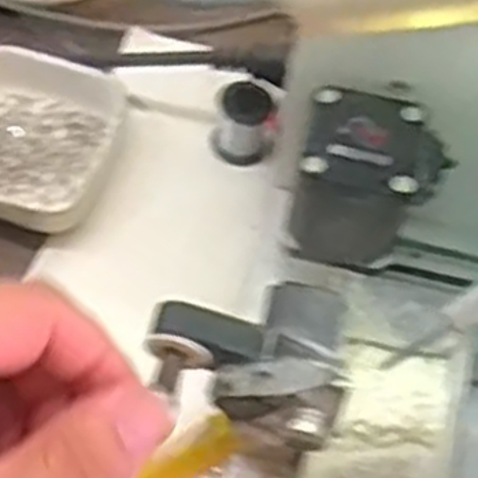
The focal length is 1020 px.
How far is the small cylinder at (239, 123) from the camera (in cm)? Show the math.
Edge pixels: (243, 80), (243, 165)
True size ~ 4.0 cm
Size in pixels = 165 - 80 = 85 px
Distance = focal length * true size / size in pixels = 1020 * 4.0 / 85 = 48.0 cm
